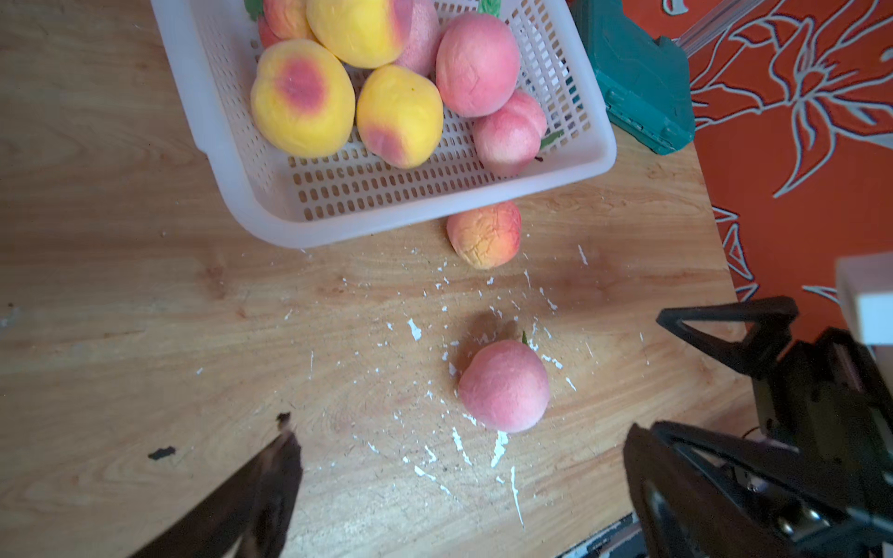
How far is it, along the gripper's heading, from the fingertips to the leaf located at (551, 139) (mm)? Leave out the unit.
Answer: 326
Relative to the TCP, is the leaf located at (551, 139) off to the right?
Answer: yes
Would the jaws have to travel up or down in the wrist-cam image to be aimed directly at the leaf located at (551, 139)?
Answer: up
